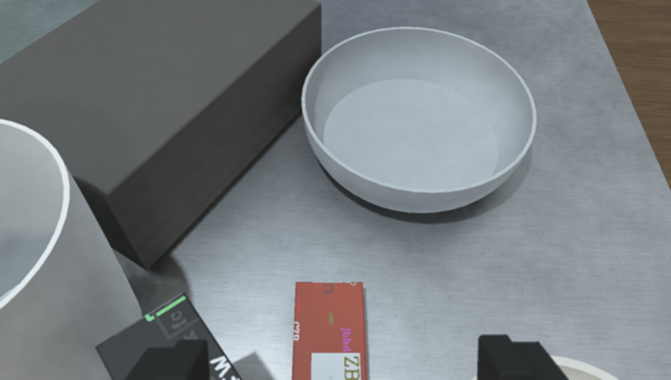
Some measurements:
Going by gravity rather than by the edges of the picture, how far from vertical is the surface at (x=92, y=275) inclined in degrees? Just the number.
3
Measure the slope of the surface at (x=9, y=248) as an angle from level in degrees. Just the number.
86
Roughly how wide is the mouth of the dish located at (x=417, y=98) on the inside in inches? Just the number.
5
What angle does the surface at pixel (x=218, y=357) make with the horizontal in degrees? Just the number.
1
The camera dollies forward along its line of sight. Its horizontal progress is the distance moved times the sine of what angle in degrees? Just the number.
36
